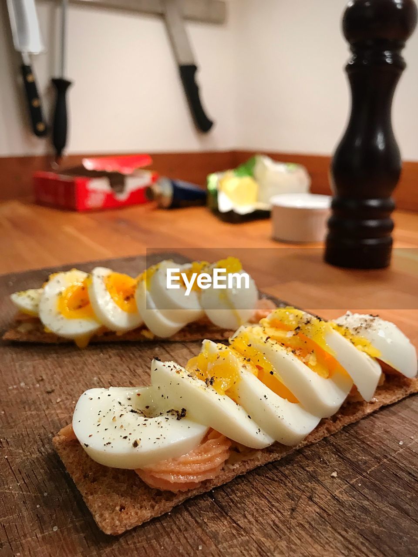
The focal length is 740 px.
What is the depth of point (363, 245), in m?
0.419
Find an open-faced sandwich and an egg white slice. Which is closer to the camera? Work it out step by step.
Open-faced sandwich: pixel (136, 304), depth ≈ 33.9 cm
Egg white slice: pixel (133, 427), depth ≈ 26.0 cm
Depths: 26.0 < 33.9
Closer: egg white slice
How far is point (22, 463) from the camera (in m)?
0.270
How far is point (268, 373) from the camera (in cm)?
27.7
